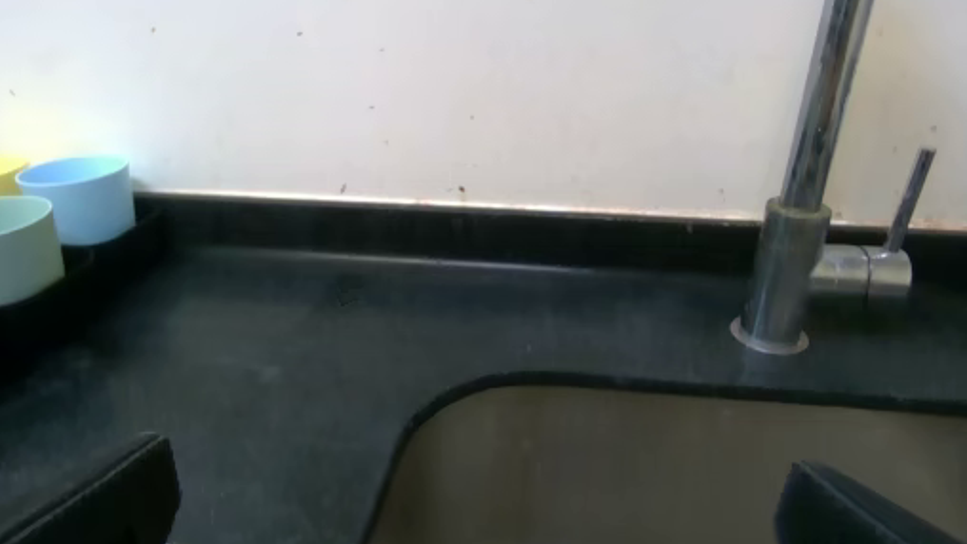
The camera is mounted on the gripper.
[request] Find: distance between gripper tips and the faucet at x=813, y=143. Report lengths in meters.
[reply] 0.346
